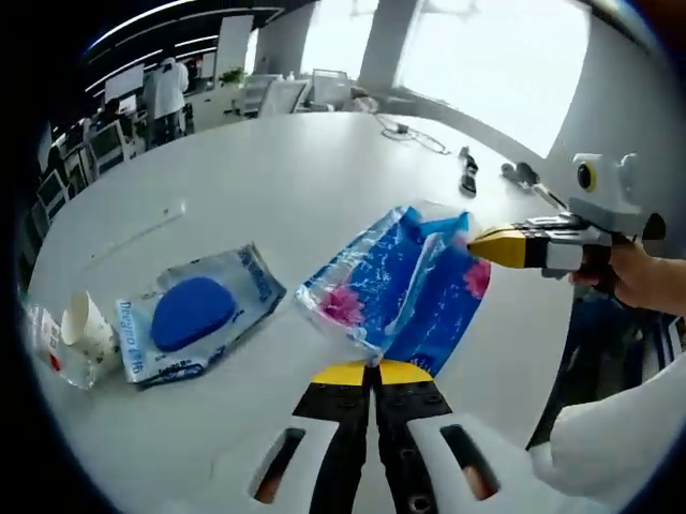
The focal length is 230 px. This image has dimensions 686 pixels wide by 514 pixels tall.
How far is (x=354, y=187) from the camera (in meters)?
0.423

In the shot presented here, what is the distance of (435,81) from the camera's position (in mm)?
1617

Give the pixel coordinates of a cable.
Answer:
(413, 135)

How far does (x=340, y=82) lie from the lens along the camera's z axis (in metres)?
1.648

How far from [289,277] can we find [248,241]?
8.9 cm

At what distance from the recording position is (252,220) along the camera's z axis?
31.2 cm

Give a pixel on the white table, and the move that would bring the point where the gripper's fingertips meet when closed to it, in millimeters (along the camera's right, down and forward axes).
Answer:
(289,181), offset (-143, -211, 279)

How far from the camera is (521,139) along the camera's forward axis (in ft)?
4.396

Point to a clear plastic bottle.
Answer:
(48, 351)

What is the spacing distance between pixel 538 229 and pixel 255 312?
276 mm

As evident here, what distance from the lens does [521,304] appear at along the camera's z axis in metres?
0.302

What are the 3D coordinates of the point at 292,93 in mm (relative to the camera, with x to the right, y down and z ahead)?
(-491, -1146, 1154)

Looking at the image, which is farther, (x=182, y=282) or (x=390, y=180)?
(x=390, y=180)

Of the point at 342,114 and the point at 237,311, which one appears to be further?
the point at 342,114

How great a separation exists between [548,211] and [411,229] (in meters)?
0.889

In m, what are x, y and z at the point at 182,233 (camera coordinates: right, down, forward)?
(-0.282, -0.047, 0.266)

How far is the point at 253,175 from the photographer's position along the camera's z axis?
40.3 cm

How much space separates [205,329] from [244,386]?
7.0cm

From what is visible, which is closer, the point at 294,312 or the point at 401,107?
the point at 294,312

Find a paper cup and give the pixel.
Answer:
(86, 323)

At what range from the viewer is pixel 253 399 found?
16.0 cm
